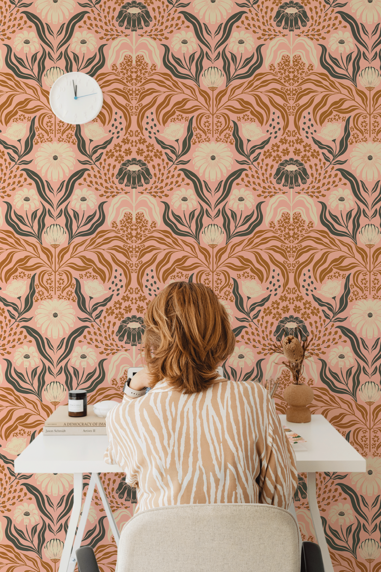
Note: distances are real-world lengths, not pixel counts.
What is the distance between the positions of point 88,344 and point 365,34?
1759 mm

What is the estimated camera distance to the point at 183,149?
2.02 meters

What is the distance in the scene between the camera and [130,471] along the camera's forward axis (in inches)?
42.6

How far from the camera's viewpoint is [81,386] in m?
2.03

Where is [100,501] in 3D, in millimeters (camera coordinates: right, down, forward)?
(-382, 908, 2008)

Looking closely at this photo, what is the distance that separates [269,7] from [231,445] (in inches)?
71.8

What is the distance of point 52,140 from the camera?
2020 millimetres

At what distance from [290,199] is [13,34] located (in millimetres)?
1361

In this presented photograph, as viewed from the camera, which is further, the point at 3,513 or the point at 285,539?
the point at 3,513

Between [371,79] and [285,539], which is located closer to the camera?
[285,539]

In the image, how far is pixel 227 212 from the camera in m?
2.02

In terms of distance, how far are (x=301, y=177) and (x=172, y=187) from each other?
0.55 m

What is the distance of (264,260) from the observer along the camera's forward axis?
203 centimetres

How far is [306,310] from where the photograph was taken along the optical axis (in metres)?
2.03

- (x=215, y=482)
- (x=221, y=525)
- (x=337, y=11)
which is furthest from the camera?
(x=337, y=11)

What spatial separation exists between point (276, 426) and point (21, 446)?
1.35 m

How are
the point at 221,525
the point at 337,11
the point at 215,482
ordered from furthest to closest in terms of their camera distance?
1. the point at 337,11
2. the point at 215,482
3. the point at 221,525

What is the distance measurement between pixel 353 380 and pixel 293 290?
460 millimetres

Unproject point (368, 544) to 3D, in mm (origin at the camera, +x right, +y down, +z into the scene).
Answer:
(761, 1106, 2035)

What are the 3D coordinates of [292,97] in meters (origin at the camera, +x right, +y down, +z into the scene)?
(0.43, -0.80, 2.02)

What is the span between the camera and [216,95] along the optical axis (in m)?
2.01

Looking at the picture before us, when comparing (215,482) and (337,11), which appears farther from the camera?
(337,11)

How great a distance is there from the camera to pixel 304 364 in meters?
2.03
